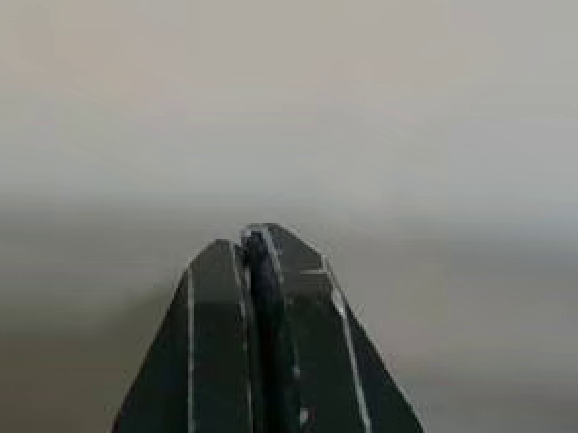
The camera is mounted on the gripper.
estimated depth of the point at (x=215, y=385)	8 cm
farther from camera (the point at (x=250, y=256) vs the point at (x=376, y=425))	the point at (x=250, y=256)
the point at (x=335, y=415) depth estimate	7 cm
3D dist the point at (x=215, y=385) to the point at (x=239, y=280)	2 cm
